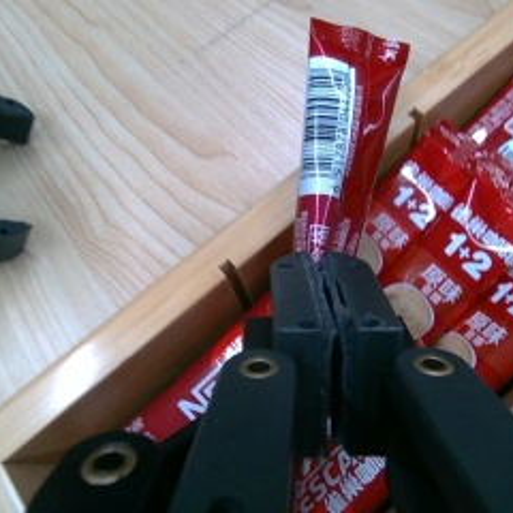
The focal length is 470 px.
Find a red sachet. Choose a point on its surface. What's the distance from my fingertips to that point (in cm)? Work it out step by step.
Where the fingertips would meet: at (313, 283), depth ≈ 11.2 cm
Red sachet: at (358, 60), depth ≈ 9.8 cm
Ahead = object depth − fingertip depth = 9.8 − 11.2 = -1.4 cm
Right of the fingertips ≈ 0.8 cm
Down from the fingertips ≈ -4.8 cm
Straight-line distance = √(ahead² + right² + down²) = √((-1.4)² + 0.8² + (-4.8)²) = 5.1 cm
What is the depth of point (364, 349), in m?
0.075
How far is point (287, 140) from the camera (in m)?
0.225
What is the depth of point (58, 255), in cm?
21.1
